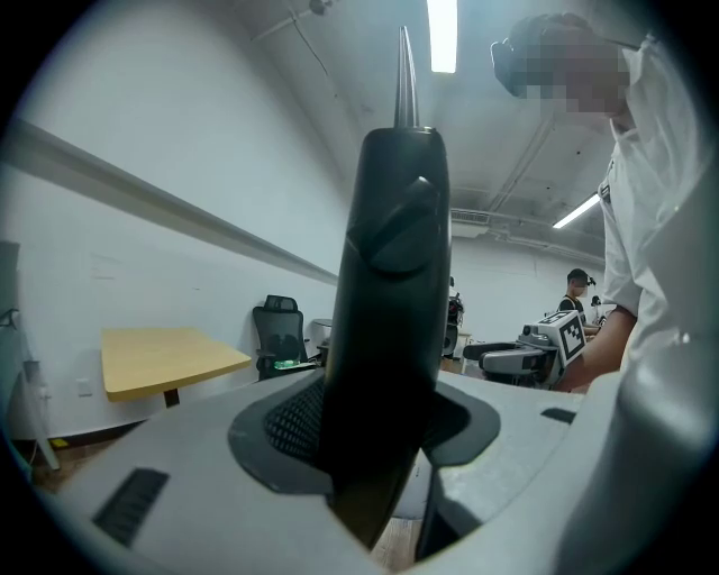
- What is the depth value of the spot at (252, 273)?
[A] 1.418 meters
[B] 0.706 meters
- A
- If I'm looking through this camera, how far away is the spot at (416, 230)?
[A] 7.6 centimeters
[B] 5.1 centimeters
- A
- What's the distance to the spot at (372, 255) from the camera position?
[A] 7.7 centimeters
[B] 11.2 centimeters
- A
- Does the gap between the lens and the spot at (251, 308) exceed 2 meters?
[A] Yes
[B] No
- B
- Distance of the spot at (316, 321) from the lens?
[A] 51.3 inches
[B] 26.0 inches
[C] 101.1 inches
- C
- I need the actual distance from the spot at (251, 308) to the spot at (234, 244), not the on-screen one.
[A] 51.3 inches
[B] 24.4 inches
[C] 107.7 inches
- B
